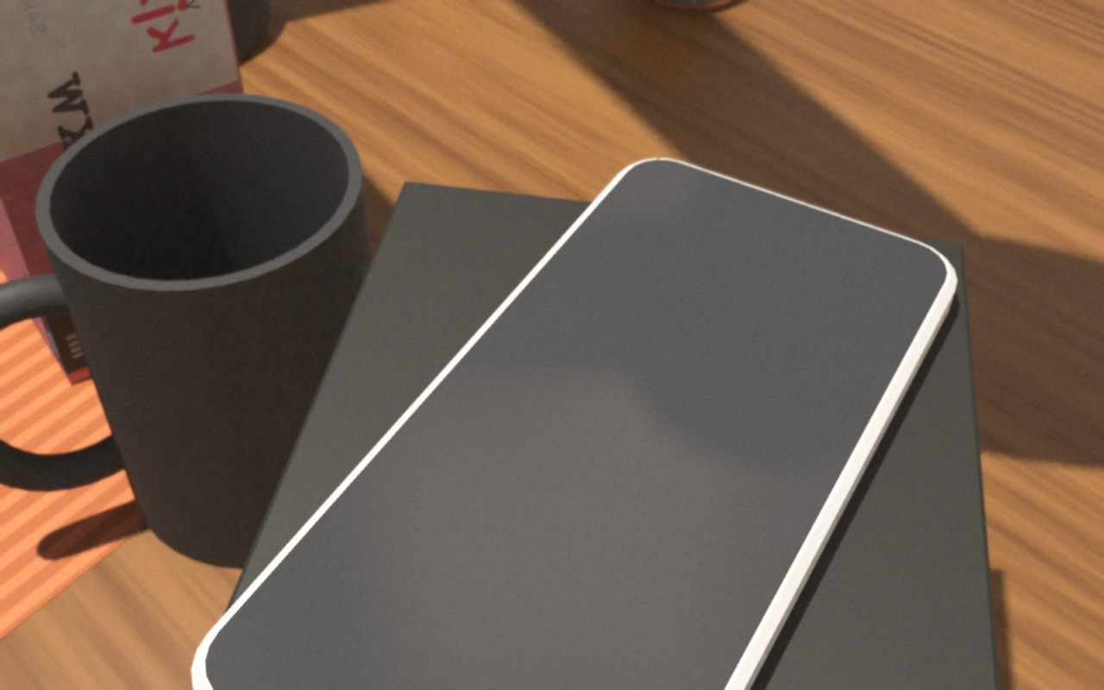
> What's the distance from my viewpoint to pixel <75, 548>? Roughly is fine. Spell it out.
Thirty-five centimetres
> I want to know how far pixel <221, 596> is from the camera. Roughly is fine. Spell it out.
Thirty-four centimetres
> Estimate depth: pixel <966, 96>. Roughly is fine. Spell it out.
Fifty centimetres
